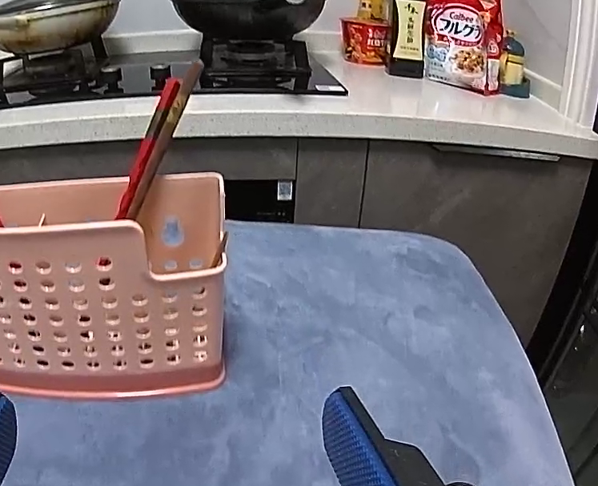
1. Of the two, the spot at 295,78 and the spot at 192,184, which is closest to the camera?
the spot at 192,184
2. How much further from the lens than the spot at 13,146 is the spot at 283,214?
around 16.4 cm
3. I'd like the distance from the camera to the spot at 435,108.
around 86.4 cm
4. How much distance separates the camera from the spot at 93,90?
around 83.6 cm
